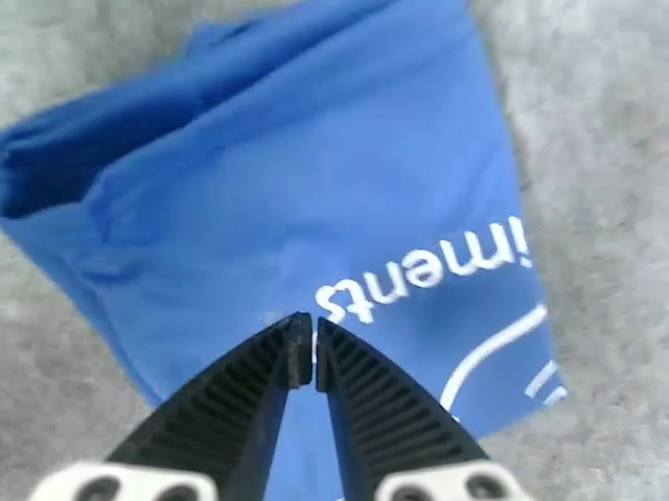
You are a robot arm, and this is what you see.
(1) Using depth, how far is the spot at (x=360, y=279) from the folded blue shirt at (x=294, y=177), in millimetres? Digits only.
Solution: 44
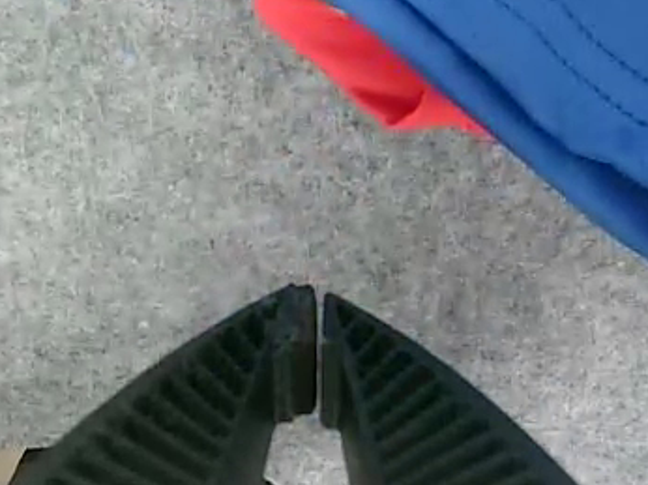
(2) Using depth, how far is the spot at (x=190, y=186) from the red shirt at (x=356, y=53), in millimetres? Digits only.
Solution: 73
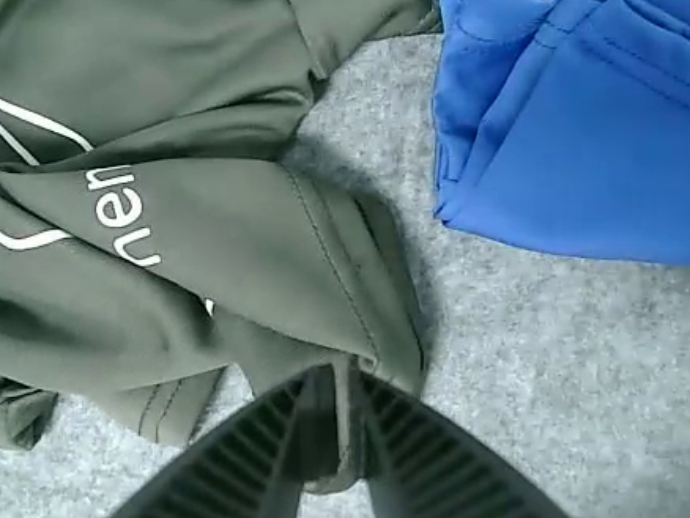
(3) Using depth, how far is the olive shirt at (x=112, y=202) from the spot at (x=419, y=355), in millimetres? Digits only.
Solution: 92
